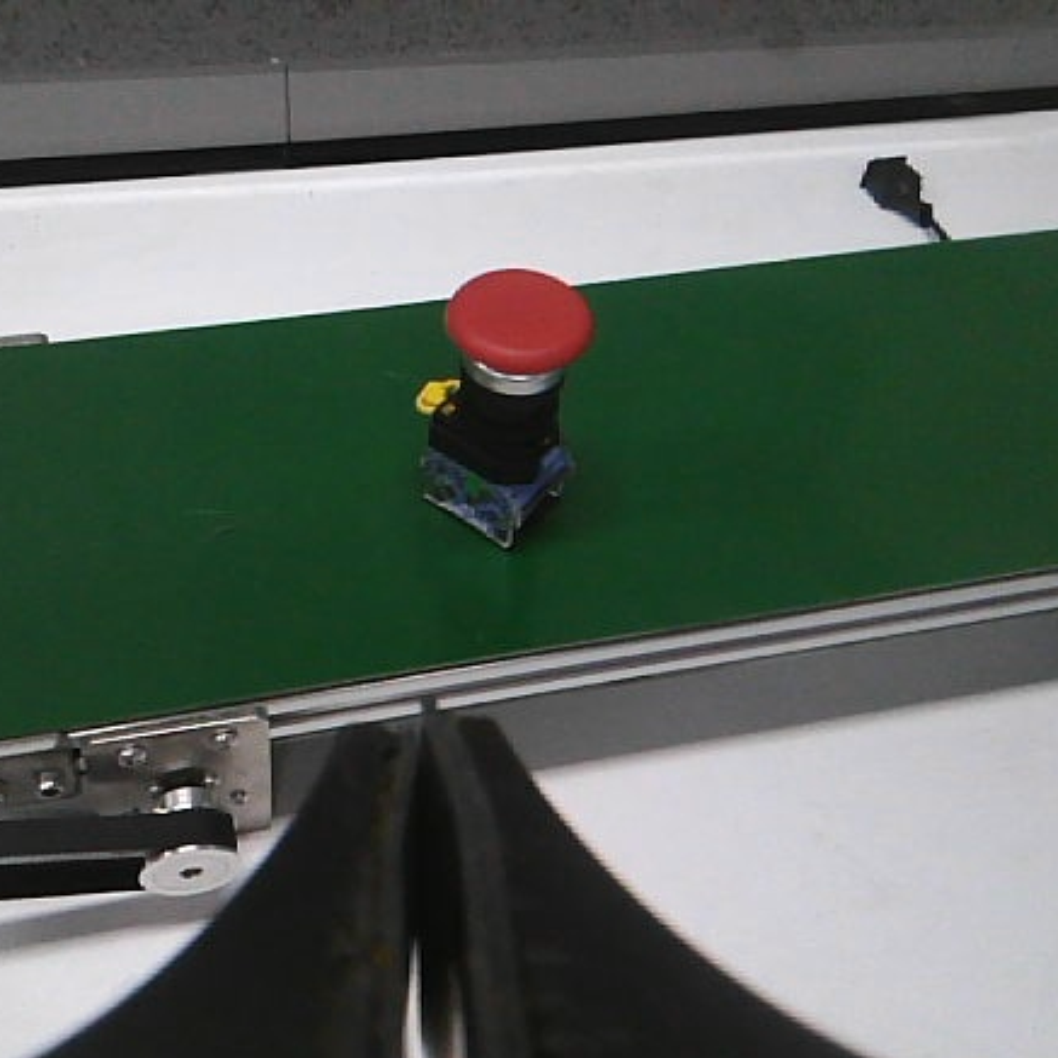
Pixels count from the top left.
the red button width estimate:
4 cm.
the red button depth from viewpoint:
30 cm.
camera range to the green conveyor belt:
35 cm.
